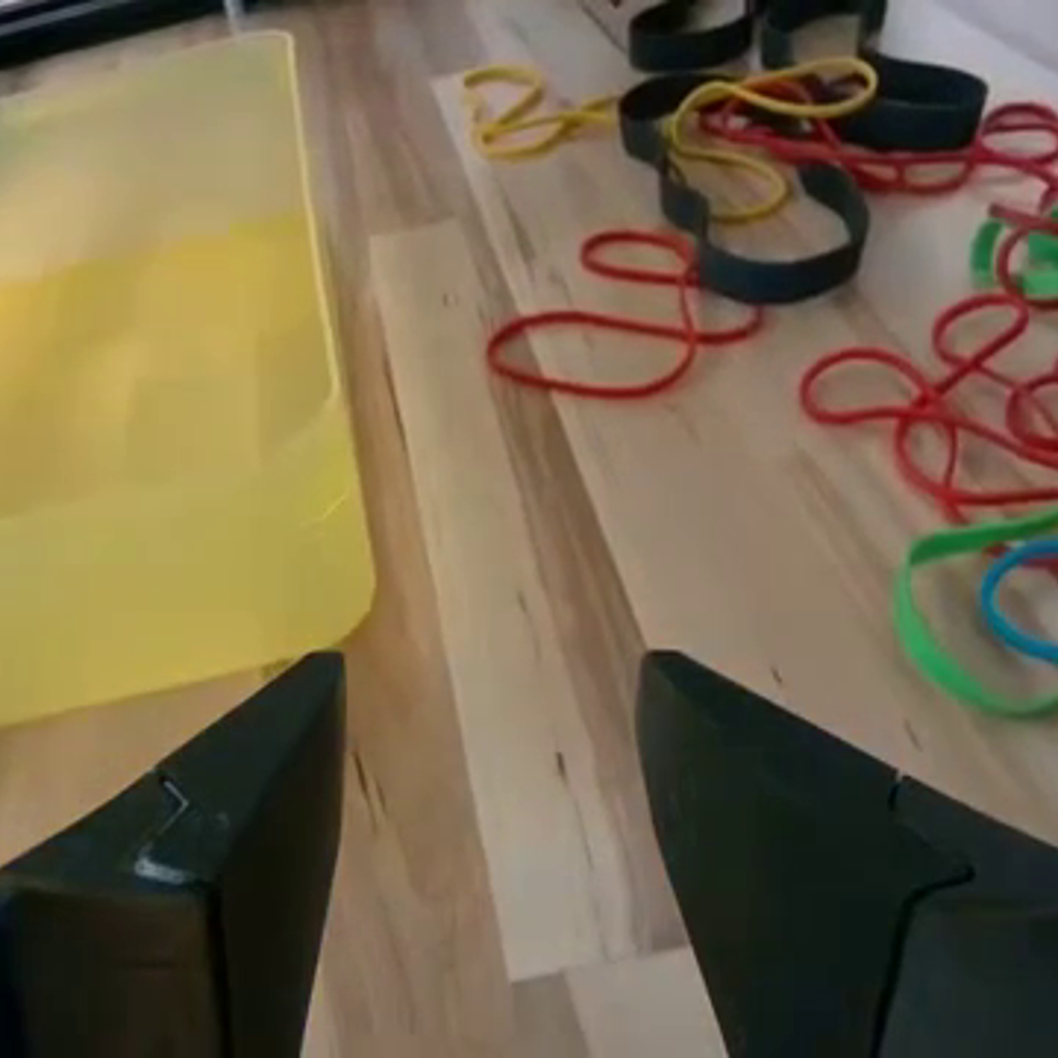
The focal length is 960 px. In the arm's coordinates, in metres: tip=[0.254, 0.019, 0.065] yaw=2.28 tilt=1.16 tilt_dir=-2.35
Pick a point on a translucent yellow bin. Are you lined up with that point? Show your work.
Translucent yellow bin: at (107, 556)
Spot straight below the gripper: (579, 978)
Error right in the picture: about -0.080 m
Error up in the picture: about 0.068 m
Picture right, in the arm's axes = (cos(yaw), sin(yaw)) = (cos(2.28), sin(2.28)) = (-0.651, 0.759)
Picture up, in the arm's axes = (-sin(yaw), cos(yaw)) = (-0.759, -0.651)
Move = error right * picture right + error up * picture up = -0.080 * (-0.651, 0.759) + 0.068 * (-0.759, -0.651) = (0.000, -0.105) m
New position = tip + move = (0.254, 0.019) + (0.000, -0.105) = (0.254, -0.086) m
Length of the move = sqrt(0.000^2 + (-0.105)^2) = 0.105 m
Lined up (within 0.02 m)? 0.105 >= 0.02, so no
